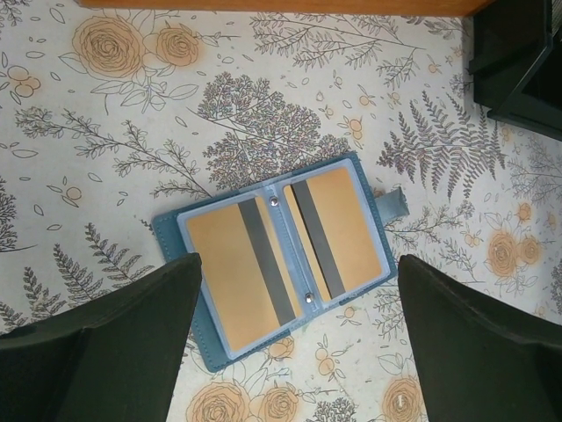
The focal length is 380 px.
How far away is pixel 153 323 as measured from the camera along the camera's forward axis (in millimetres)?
105

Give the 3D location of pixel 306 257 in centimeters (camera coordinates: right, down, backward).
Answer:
(1.8, 3.2, -25.9)

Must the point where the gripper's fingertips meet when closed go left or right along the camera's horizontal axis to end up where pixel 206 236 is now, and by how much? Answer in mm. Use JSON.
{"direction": "left", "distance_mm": 52}

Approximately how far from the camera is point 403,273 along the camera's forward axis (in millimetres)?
140

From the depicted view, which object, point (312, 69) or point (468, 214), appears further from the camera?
point (468, 214)

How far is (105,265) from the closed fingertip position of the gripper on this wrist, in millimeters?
132

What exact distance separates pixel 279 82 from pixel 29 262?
0.635ft

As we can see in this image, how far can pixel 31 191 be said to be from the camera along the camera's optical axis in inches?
8.44

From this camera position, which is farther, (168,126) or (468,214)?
(468,214)

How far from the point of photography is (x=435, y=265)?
1.033ft

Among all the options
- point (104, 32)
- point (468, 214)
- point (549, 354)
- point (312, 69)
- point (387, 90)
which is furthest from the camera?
point (468, 214)

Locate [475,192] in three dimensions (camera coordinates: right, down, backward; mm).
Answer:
(183, -18, -343)

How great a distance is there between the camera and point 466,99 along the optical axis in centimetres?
35.0

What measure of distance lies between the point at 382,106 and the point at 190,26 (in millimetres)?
159

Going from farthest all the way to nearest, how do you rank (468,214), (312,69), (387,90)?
(468,214)
(387,90)
(312,69)

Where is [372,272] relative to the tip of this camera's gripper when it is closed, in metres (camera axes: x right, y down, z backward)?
(0.060, 0.025, -0.126)

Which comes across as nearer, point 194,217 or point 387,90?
point 194,217

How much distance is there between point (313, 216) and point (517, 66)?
22.0 cm

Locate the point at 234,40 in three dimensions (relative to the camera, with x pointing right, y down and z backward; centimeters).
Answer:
(-3.2, -12.0, -26.9)

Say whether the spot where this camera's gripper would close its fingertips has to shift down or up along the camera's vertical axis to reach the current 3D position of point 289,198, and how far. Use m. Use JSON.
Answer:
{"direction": "up", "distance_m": 0.029}

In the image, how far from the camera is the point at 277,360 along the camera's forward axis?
25.5 centimetres

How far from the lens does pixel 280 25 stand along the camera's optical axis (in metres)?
0.283

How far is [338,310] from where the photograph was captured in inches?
10.88

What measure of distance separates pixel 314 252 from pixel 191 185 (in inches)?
3.68

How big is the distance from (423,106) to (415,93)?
14mm

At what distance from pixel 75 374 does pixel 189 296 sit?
0.067 meters

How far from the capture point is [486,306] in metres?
0.090
